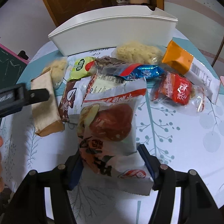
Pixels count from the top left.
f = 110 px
The red packet at x=179, y=89 is at a depth of 116 millimetres.
As the crow flies, the orange-and-white packet at x=189, y=69 to the red packet at x=179, y=89 is 45 millimetres.
Between the blue wrapper at x=143, y=72 and the puff bag at x=137, y=51, the one closer to the camera is the blue wrapper.
